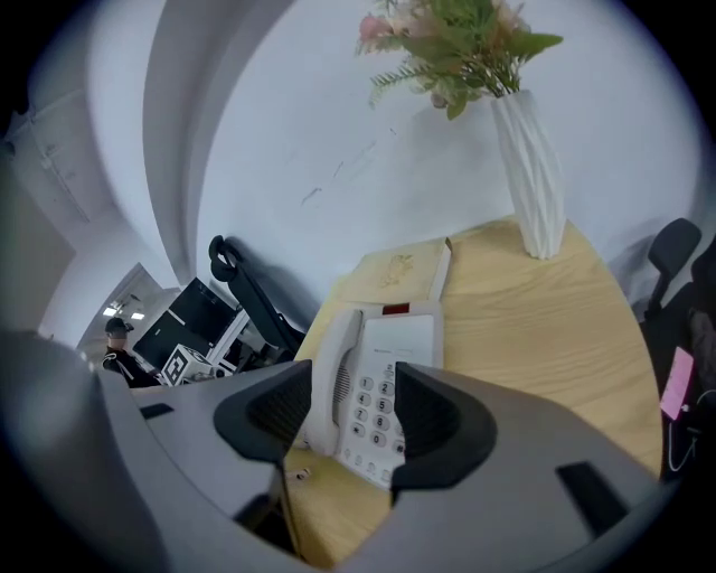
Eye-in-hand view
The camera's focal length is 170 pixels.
1. Give the depth of the spot at pixel (x=311, y=296) relative to the camera. (Unit: millimeters)
760
2. Let me know the depth of the spot at pixel (x=304, y=347). (Unit: millimeters)
421
3. In this picture, how far from the camera is the telephone at (x=380, y=382), in millimeters?
182
4. Tell me which of the spot at pixel (x=215, y=329) and the spot at pixel (x=279, y=245) sits nearer to the lens.
spot at pixel (x=279, y=245)
5. What's the length of the vector from the spot at pixel (x=218, y=242) to the telephone at (x=380, y=382), in millimeters?
808
